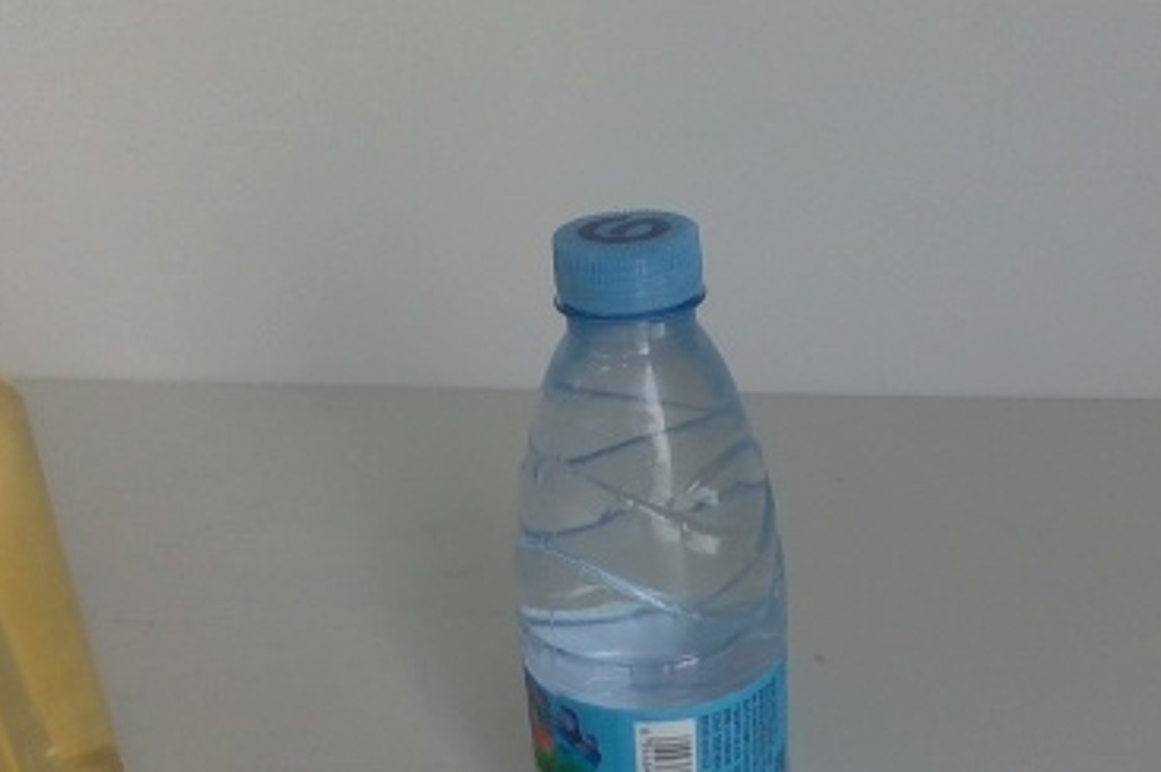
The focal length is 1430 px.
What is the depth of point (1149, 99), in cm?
56.5
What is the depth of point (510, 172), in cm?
60.8
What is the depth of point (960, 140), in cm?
58.1
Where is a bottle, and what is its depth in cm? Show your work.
Pixel: (650, 577)
Edges: (516, 560), (778, 549)
Size in pixels = √((778 − 516)² + (560 − 549)²) = 262 px
Actual size ≈ 6.1 cm
Distance from the camera = focal length × actual size / size in pixels = 1430 × 6.1 / 262 = 33.3 cm
